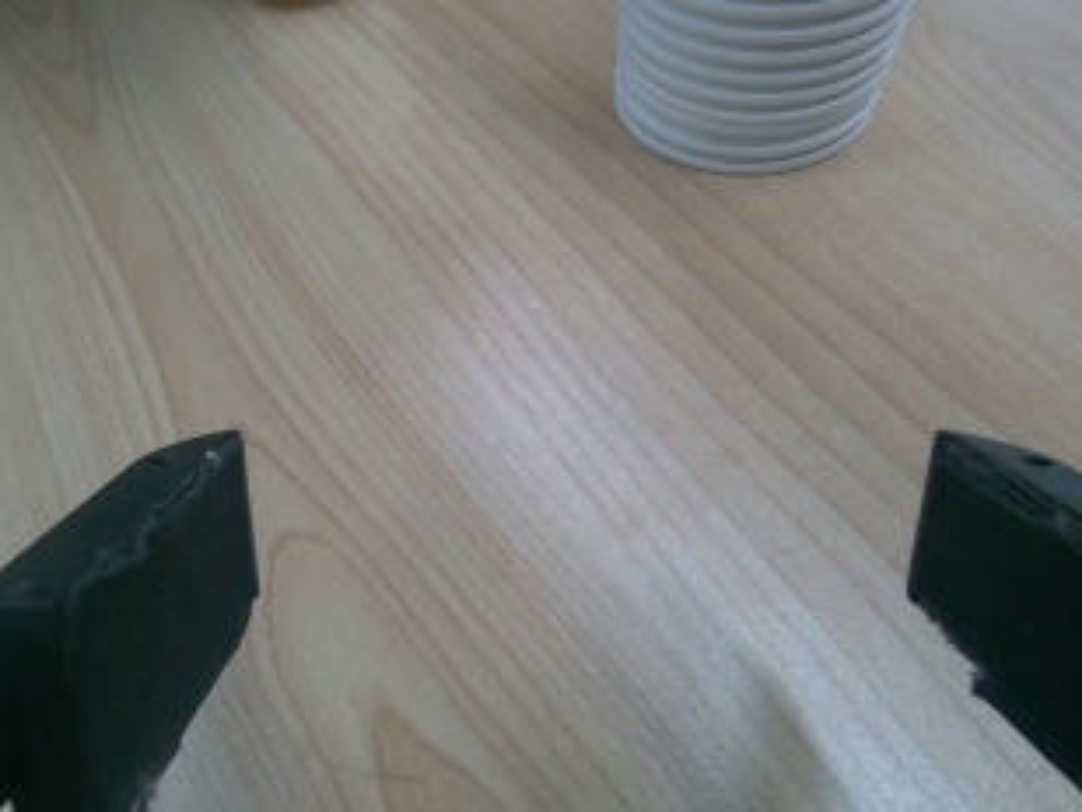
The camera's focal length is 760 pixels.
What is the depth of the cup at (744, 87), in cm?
19.4
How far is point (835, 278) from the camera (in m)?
0.180
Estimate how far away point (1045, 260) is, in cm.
17.7
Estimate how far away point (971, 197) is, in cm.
19.0
